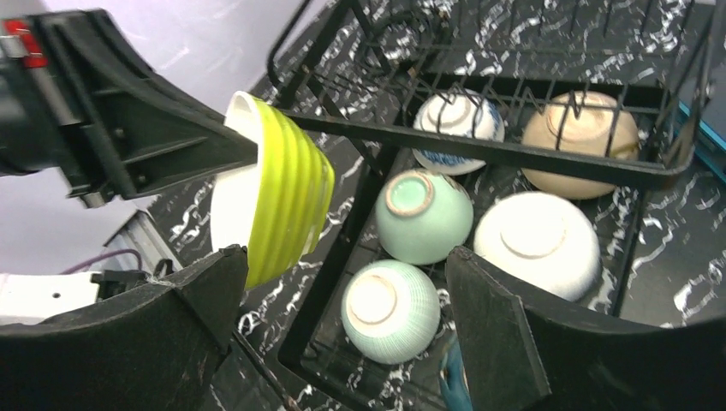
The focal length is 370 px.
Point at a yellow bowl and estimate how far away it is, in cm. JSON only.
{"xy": [273, 194], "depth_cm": 16.5}
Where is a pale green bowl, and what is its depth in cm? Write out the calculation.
Pixel: (389, 307)
Edge pixels: (355, 275), (427, 347)
Size in the image = sqrt((427 - 355)**2 + (347 - 275)**2) = 102 px
Physical size ~ 10.3 cm
Depth = focal length * physical size / size in the image = 370 * 10.3 / 102 = 37.4 cm
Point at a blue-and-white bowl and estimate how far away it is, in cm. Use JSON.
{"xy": [457, 113], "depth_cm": 43.4}
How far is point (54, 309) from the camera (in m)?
0.404
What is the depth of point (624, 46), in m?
0.478
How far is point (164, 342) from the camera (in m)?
0.088
